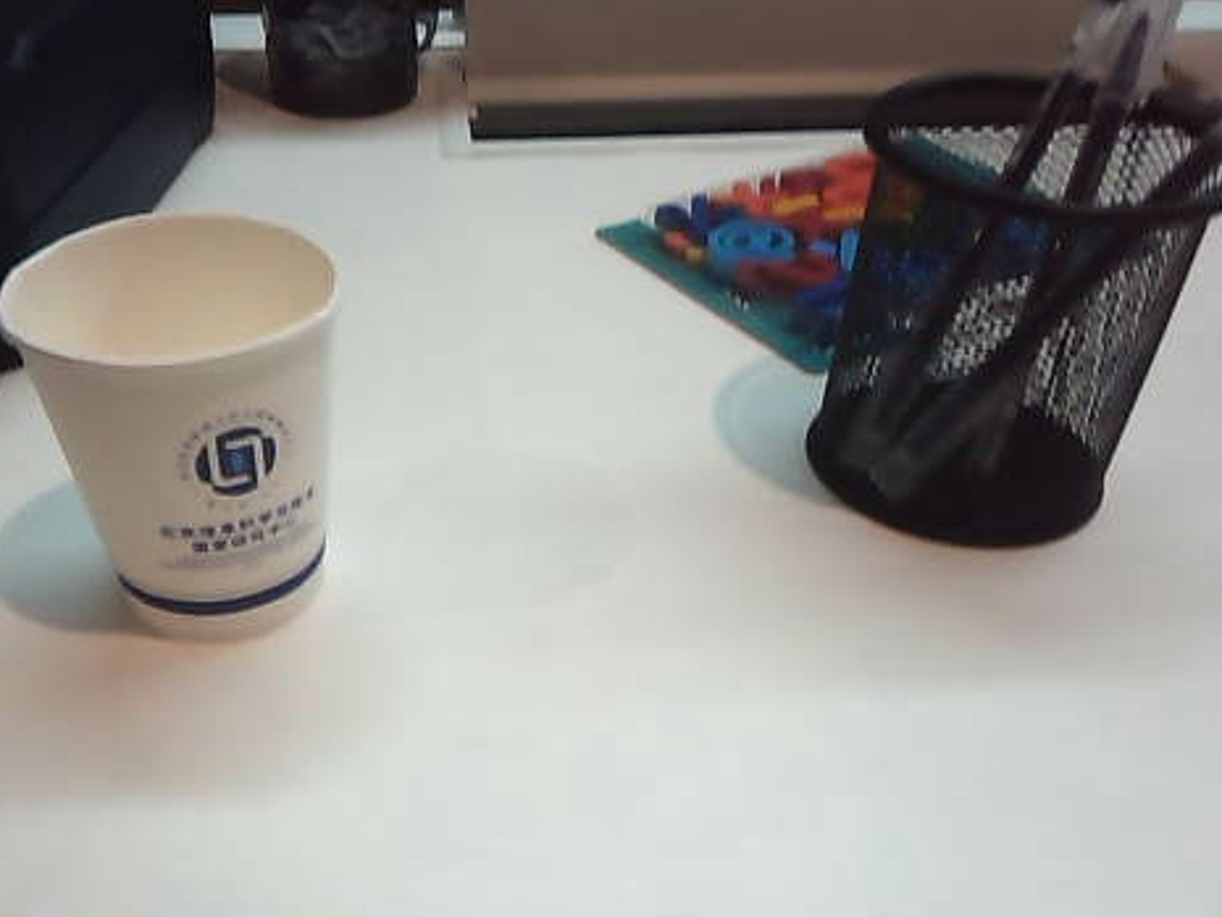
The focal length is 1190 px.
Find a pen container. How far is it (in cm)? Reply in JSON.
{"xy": [999, 329], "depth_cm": 29.0}
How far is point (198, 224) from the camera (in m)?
0.291
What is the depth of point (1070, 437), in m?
0.310
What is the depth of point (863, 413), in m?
0.332
